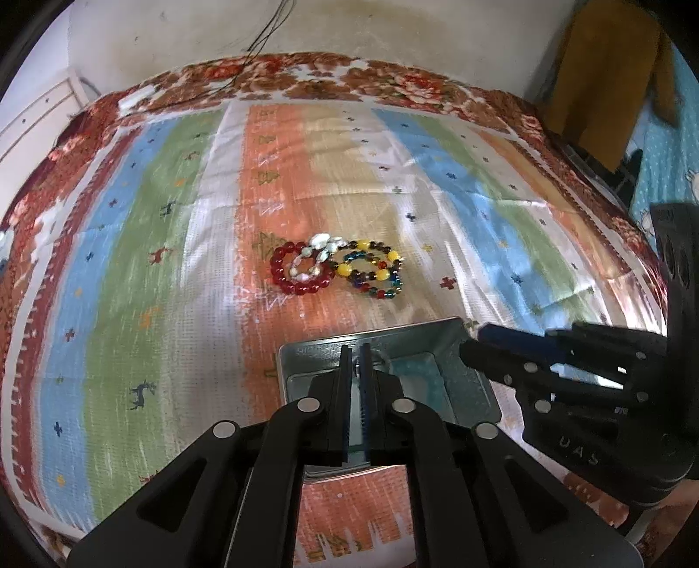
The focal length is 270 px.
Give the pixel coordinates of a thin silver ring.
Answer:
[382,359]

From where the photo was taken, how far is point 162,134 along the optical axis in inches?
15.98

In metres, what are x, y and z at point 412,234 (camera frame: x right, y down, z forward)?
(0.075, -0.069, 0.335)

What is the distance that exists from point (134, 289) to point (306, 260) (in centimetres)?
20.3

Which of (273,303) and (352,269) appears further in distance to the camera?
(352,269)

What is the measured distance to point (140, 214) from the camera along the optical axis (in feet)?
0.916

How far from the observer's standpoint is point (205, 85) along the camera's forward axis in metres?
0.550

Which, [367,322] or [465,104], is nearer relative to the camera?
[367,322]

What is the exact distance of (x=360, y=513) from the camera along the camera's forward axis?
15.3 centimetres

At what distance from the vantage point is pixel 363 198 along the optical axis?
1.180 ft

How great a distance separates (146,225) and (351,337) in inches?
12.24

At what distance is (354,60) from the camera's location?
0.685 m

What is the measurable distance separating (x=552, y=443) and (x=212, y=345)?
0.805 ft

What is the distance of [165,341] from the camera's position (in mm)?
201

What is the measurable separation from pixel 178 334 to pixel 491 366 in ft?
0.816

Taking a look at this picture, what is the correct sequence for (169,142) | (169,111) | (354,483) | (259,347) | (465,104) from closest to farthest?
(354,483)
(259,347)
(169,142)
(169,111)
(465,104)

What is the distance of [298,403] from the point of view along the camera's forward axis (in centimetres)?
7.6

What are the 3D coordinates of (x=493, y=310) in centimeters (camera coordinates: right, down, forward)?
(16.5, 2.6, 28.7)
